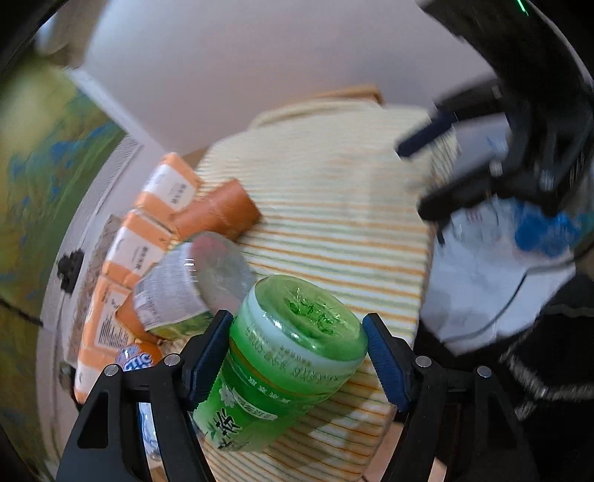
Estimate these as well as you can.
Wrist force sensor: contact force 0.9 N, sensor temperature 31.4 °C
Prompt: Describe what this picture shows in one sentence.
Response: A black gripper with blue-padded fingers is around a green container at a cloth-covered table holding orange-and-white packages and other items, with another black gripper at the upper right.

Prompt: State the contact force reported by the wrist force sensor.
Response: The contact force is 0.9 N.

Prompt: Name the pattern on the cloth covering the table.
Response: Thin coloured stripes

Prompt: Could you work out the distance between the point at 219,213 and the point at 246,417? I need it in centimeters. Format: JSON
Response: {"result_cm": 17.9}

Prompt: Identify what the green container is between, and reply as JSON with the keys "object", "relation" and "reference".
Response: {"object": "green container", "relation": "between", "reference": "gripper fingers"}

Prompt: What is the distance between the camera and the green plastic bottle at 297,333? I need it in centimeters. Format: JSON
Response: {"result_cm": 8.3}

